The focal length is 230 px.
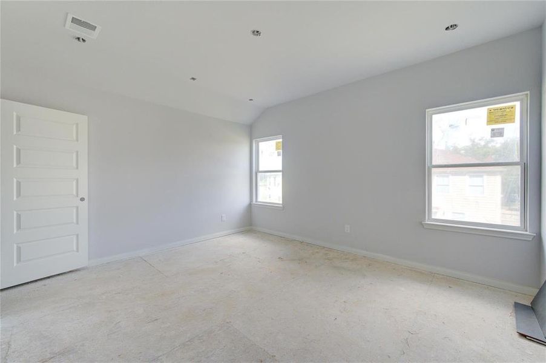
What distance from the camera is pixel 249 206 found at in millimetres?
5371

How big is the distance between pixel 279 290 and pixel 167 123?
3262mm

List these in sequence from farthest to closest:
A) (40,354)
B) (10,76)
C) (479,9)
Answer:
(10,76) → (479,9) → (40,354)

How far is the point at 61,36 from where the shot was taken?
2357 millimetres

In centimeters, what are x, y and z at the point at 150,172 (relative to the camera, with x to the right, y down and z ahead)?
(-202, -15, 379)

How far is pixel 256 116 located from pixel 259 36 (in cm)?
268

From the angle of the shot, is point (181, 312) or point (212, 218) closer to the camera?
point (181, 312)

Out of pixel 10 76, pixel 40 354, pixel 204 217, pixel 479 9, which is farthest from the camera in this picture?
pixel 204 217

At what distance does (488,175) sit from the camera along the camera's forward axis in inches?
103

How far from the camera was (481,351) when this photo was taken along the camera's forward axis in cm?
163

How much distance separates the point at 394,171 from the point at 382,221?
751 mm

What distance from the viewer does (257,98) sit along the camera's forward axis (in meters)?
4.32

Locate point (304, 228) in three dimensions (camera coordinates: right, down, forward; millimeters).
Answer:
(599, 896, 4340)

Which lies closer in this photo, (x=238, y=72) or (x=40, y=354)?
(x=40, y=354)

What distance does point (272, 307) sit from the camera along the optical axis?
2.18 metres

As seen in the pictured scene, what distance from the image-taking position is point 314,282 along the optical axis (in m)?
2.68

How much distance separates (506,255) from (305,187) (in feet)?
8.96

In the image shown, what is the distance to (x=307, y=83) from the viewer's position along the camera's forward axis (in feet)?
12.1

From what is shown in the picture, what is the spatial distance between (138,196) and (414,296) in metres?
3.94

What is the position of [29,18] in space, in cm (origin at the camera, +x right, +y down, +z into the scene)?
(-222, -149, 210)

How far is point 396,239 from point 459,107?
185cm

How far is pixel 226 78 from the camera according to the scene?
11.4ft

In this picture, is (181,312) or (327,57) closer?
(181,312)
